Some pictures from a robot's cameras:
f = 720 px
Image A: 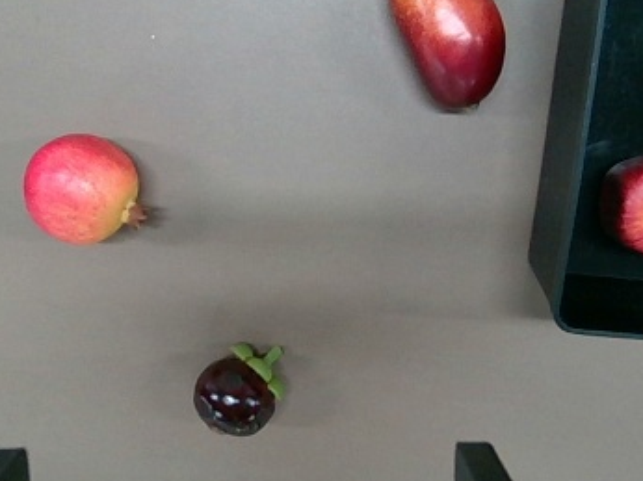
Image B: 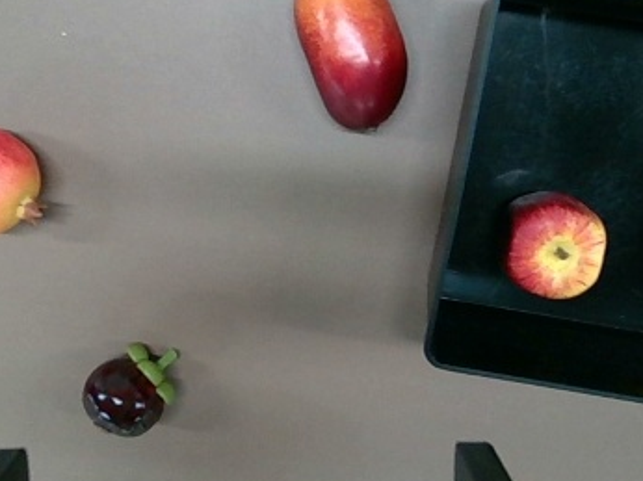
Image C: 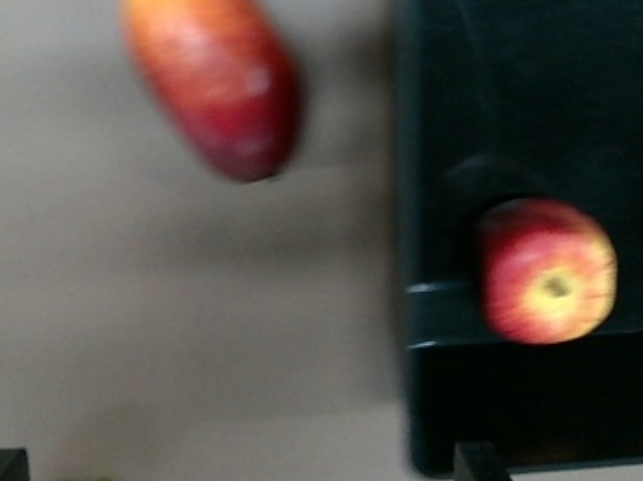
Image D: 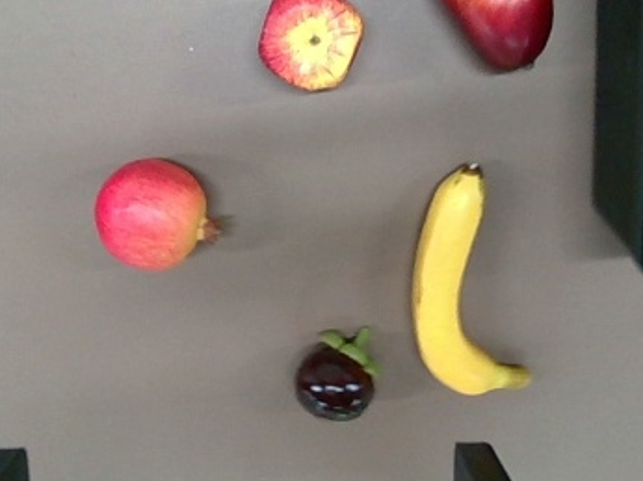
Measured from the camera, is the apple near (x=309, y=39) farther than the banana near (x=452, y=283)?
No.
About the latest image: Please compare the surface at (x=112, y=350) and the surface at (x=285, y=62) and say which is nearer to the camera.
In the depth comparison of the surface at (x=112, y=350) and the surface at (x=285, y=62), the closer one is the surface at (x=285, y=62).
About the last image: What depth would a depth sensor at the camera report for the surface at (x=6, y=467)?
The surface at (x=6, y=467) is at a depth of 14.1 cm.
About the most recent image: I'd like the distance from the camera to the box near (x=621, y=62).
Along the camera's viewing axis, the box near (x=621, y=62) is 46.5 cm out.
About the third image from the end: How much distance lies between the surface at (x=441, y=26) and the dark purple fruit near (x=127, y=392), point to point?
The surface at (x=441, y=26) and the dark purple fruit near (x=127, y=392) are 34.3 cm apart.
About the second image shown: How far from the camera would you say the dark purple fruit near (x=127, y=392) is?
Looking through the camera, the dark purple fruit near (x=127, y=392) is about 52.7 cm away.
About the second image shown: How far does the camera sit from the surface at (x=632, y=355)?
The distance between the camera and the surface at (x=632, y=355) comes out to 50.3 cm.
